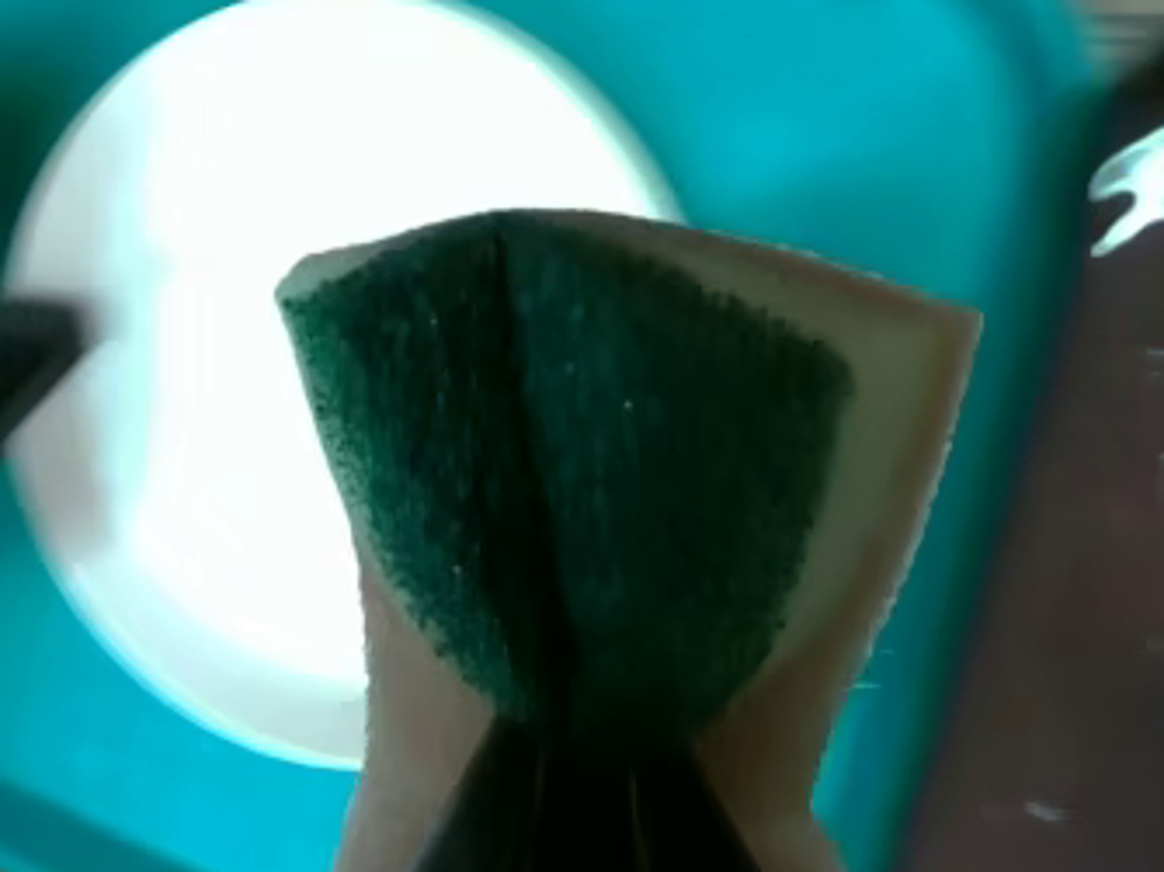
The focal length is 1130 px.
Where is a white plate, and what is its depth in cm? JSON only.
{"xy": [349, 112], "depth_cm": 28.3}
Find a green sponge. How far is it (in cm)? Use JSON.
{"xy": [578, 411], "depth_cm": 8.3}
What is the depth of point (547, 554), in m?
0.082
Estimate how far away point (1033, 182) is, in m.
0.237
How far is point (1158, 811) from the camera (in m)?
0.240
